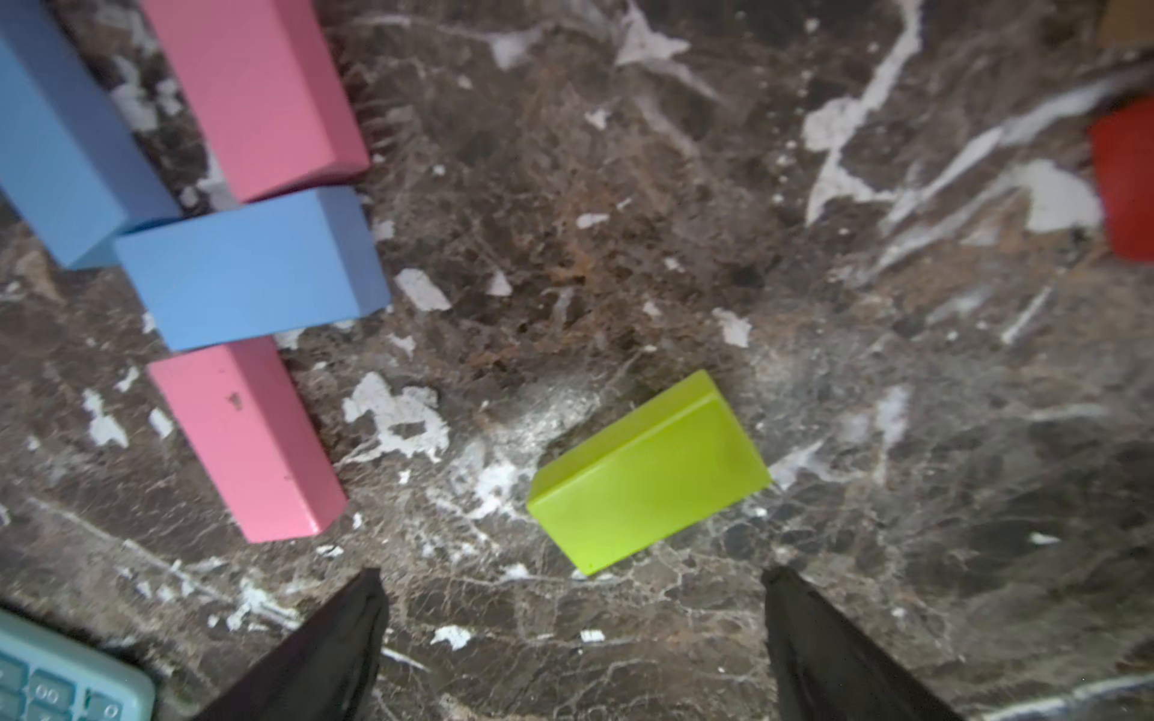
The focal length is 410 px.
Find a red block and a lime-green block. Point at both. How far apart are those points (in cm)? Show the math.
Red block: at (226, 386), depth ≈ 11.2 cm
Lime-green block: at (671, 464), depth ≈ 10.3 cm
Difference across the image ≈ 12.3 cm
Depth difference = 11.2 - 10.3 = 0.9 cm
Distance = √(difference across the image² + depth difference²) = √(12.3² + 0.9²) = 12.3 cm
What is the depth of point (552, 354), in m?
0.115
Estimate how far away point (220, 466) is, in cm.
12.2
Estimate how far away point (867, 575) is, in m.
0.127
